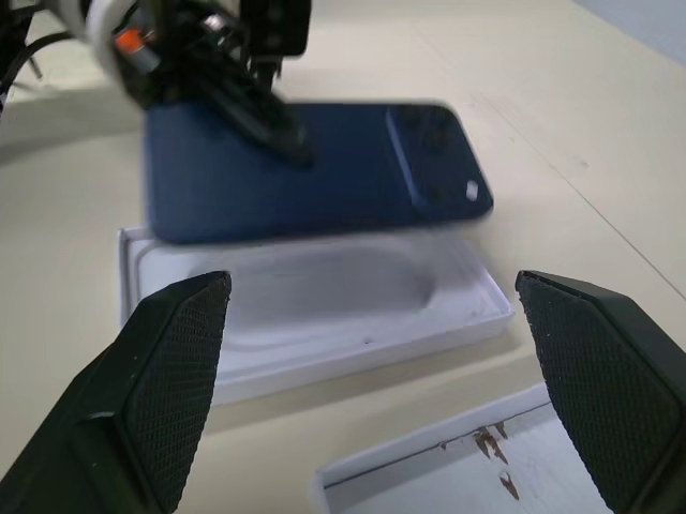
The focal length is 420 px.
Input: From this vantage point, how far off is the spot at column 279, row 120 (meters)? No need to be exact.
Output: 0.18
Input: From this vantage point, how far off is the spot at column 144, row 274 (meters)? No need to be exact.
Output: 0.21
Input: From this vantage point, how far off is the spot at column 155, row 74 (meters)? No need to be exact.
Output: 0.19
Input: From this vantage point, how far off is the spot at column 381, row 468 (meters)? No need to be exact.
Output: 0.17
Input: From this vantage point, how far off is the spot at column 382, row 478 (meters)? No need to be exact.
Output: 0.17
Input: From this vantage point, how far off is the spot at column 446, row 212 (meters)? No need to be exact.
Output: 0.20
